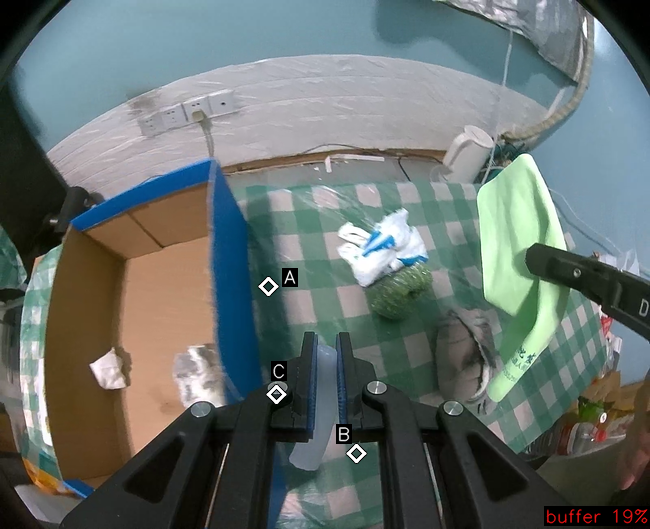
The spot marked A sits 25.7cm from the camera.
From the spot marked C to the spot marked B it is 18.3cm.
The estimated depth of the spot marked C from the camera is 7.7cm.
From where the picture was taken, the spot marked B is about 19.4cm away.
